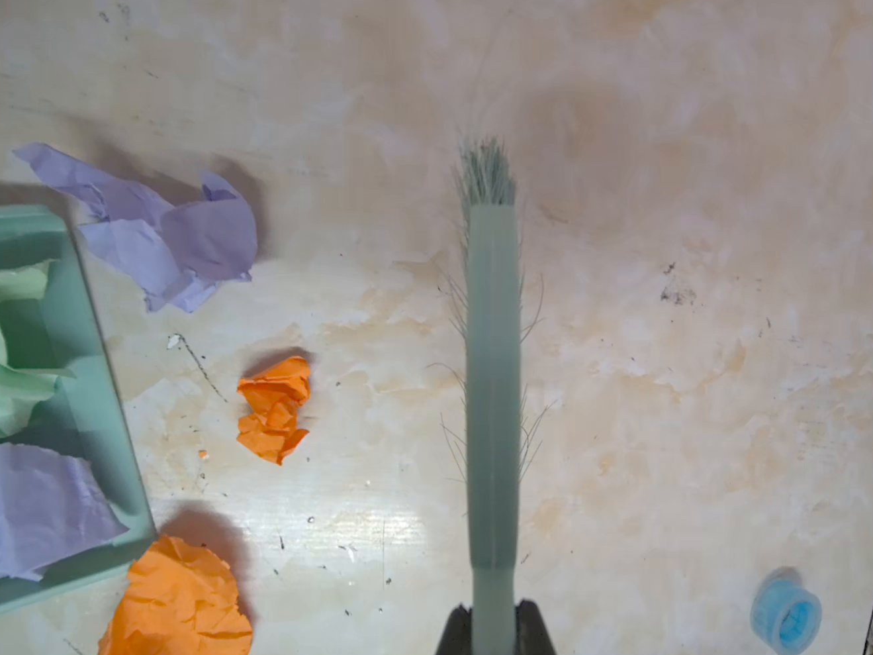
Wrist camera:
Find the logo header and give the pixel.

not in frame

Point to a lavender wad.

(164,236)

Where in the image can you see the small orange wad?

(274,408)

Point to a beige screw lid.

not in the image

